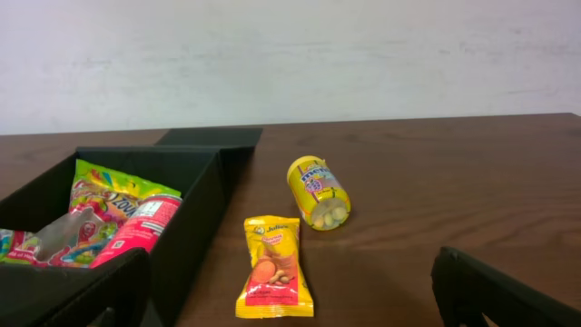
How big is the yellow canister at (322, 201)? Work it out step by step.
Physical span: about 9.5 cm
Edges: (300, 157), (335, 227)
Span in pixels = sqrt((335 - 300)^2 + (227 - 157)^2) = 78 px
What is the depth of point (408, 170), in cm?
44.1
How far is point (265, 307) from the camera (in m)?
0.25
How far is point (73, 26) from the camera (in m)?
0.54
